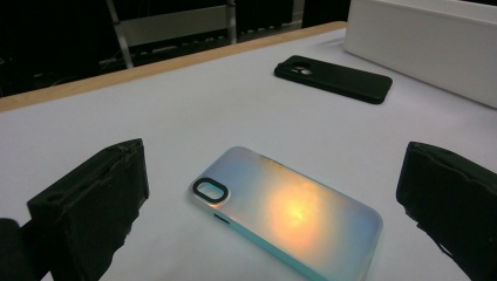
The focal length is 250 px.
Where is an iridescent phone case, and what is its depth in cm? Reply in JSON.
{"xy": [287, 218], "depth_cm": 19.2}
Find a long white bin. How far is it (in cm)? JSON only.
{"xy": [428, 40], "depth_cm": 34.7}
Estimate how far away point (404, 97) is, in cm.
34.6
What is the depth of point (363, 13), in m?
0.407
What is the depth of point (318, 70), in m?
0.384
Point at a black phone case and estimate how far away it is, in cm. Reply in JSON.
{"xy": [333, 79], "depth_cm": 36.4}
